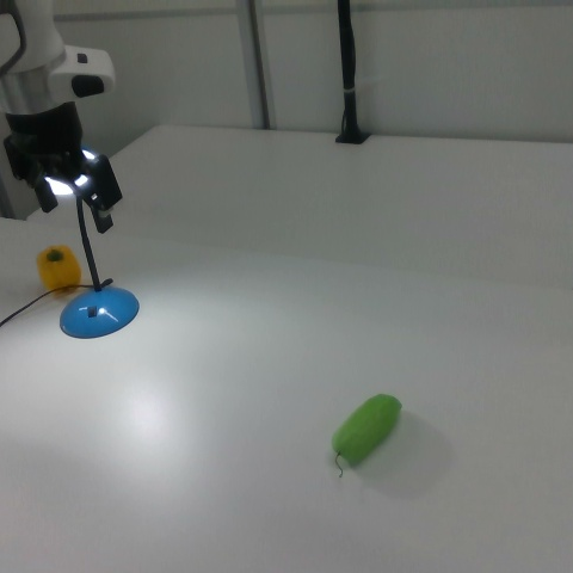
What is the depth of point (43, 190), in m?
0.898
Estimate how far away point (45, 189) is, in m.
0.901
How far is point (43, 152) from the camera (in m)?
0.792
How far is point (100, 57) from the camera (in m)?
0.779
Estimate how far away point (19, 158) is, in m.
0.869
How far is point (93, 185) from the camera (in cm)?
81.5
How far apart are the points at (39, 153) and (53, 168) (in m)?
0.033
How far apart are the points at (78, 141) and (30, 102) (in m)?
0.079
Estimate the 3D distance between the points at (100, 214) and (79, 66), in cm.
17.6
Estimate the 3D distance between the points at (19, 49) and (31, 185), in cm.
23.6
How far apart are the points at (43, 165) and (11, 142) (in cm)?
5.4
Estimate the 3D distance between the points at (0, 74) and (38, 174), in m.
0.190
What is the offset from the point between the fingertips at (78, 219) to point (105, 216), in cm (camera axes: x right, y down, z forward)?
4.4, 0.1, -4.2
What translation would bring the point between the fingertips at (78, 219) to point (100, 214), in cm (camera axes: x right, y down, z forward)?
3.9, -0.1, -4.7
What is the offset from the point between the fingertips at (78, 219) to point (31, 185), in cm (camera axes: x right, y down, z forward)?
-5.2, -3.9, -1.7
